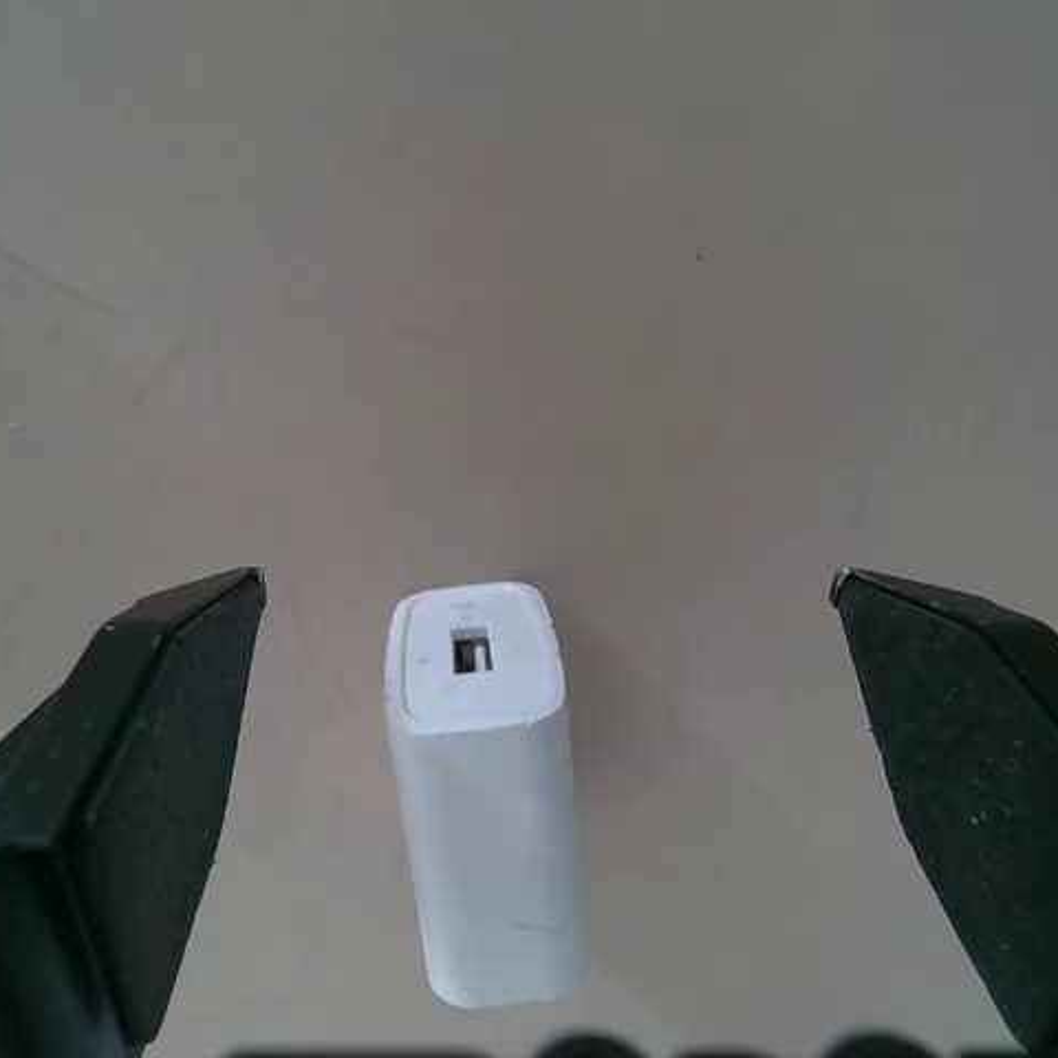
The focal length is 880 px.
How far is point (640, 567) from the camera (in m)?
0.137
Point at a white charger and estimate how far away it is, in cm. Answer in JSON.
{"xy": [486, 816], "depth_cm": 10.7}
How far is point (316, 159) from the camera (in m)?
0.115
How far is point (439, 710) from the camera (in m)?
0.104
